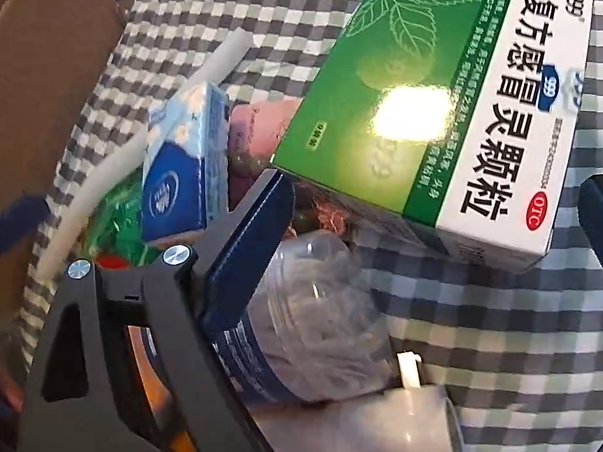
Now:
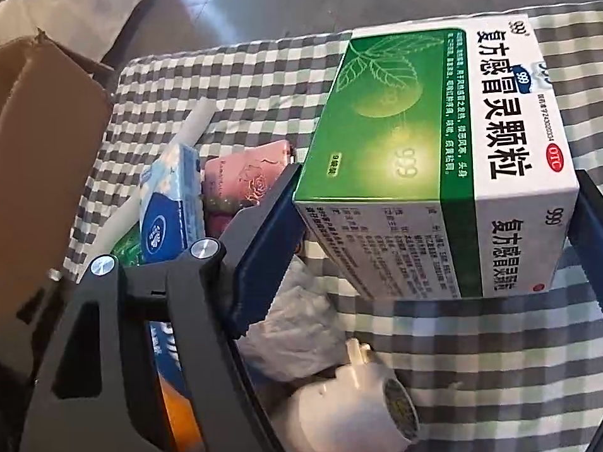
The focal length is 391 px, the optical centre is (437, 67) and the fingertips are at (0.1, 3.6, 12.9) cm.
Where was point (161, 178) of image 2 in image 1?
[178, 123]
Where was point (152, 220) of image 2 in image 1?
[160, 176]
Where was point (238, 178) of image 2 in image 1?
[274, 133]
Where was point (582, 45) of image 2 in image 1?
out of view
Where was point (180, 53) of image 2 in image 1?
out of view
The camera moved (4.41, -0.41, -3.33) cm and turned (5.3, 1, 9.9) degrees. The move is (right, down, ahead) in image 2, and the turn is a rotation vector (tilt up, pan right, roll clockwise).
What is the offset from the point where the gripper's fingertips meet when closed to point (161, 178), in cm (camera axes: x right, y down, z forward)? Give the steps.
In image 1: (178, 123)
Lens distortion: too large to triangulate
Estimated depth ~ 17.3 cm
Right of the camera ~ -15.6 cm
Down from the camera ~ 6.2 cm
Offset = (right, down, depth) - fingertips = (-15.6, 6.2, 17.3) - (0.1, 3.6, 12.9) = (-15.7, 2.6, 4.4) cm
Would the fingertips close on that exact spot? no
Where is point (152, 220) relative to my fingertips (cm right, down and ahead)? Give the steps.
In image 1: (160, 176)
Lens distortion: too large to triangulate
Estimated depth ~ 16.0 cm
Right of the camera ~ -15.7 cm
Down from the camera ~ 8.4 cm
Offset = (right, down, depth) - fingertips = (-15.7, 8.4, 16.0) - (0.1, 3.6, 12.9) = (-15.8, 4.8, 3.1) cm
Would the fingertips close on that exact spot? no
